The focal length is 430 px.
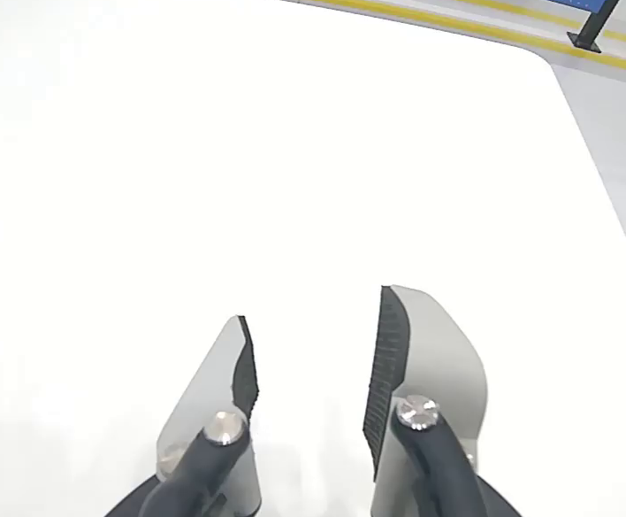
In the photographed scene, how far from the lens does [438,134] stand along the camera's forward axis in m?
0.339

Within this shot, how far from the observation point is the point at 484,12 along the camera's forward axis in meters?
1.885

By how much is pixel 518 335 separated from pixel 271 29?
13.69 inches

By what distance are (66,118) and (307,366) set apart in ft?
0.803

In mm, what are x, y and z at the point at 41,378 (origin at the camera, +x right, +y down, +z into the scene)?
(-125, 56, 189)

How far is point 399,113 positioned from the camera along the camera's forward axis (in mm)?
351

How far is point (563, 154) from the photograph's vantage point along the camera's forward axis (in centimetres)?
34.7

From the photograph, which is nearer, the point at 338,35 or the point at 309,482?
the point at 309,482

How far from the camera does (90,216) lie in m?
0.251

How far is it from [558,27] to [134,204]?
223.5 centimetres

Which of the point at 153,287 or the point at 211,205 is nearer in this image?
the point at 153,287

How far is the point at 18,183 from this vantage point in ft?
0.858

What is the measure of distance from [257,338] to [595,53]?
2.285 m

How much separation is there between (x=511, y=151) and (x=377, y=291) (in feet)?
0.607

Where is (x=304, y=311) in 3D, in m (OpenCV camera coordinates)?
(-0.008, 0.032, 0.225)

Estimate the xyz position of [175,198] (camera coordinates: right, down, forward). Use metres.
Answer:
(-0.087, -0.032, 0.267)

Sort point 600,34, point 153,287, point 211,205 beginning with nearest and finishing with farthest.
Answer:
point 153,287
point 211,205
point 600,34

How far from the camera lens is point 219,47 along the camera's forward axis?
1.257 feet

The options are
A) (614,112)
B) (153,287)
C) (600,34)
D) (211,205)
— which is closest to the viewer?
(153,287)

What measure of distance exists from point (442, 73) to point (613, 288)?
9.50 inches

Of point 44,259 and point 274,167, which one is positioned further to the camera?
point 274,167

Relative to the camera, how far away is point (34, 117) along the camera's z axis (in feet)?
0.988

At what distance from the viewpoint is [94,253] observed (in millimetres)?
235
